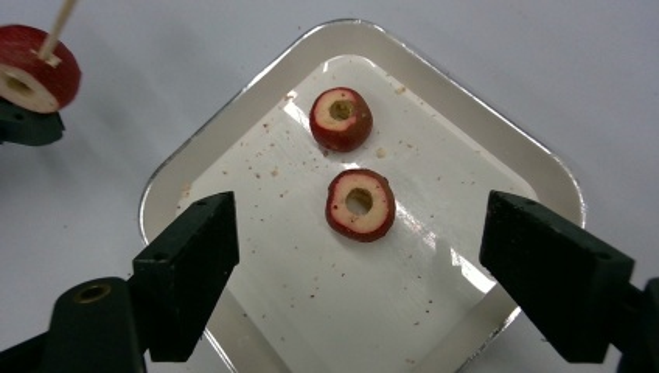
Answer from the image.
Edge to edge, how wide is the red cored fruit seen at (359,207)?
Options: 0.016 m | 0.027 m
0.027 m
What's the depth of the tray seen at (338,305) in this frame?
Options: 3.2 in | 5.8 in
5.8 in
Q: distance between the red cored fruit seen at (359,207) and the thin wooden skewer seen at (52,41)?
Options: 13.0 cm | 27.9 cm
13.0 cm
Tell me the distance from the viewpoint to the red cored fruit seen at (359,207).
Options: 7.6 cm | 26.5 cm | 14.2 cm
14.2 cm
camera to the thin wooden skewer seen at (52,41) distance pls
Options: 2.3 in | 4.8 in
4.8 in
